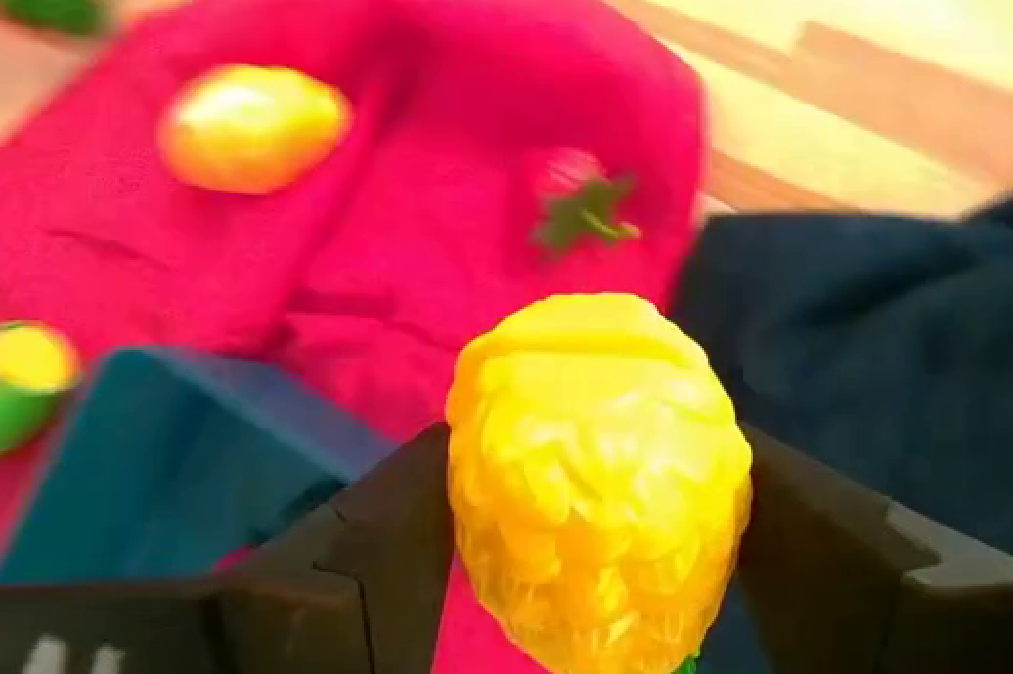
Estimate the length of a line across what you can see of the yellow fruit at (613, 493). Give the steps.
Real size ≈ 4.2 cm
Edge pixels: (448, 493), (749, 493)
Size in the image = 749 − 448 = 301 px
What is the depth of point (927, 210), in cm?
21.9
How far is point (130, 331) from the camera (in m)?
0.261
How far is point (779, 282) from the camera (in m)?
0.210
